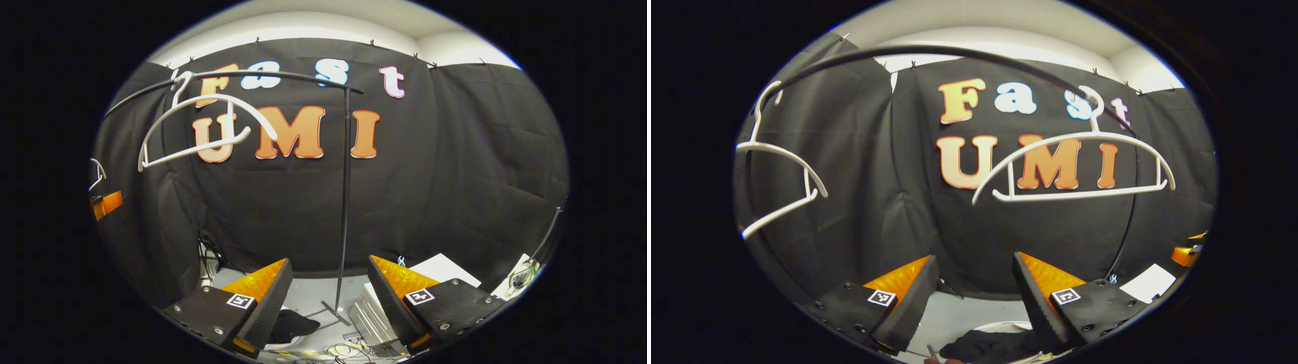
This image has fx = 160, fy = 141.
<question>In this picture, how far from the camera is the spot at pixel (1054,266)? Tell me briefly.</question>
<answer>The spot at pixel (1054,266) sits about 93.7 cm away.</answer>
<question>what is distance of the spot at pixel (973,255) to the camera
Tell me briefly.</question>
<answer>The camera is 104.2 cm from the spot at pixel (973,255).</answer>
<question>Estimate depth: the spot at pixel (905,299). Tell me briefly.</question>
<answer>7.1 cm, roughly.</answer>
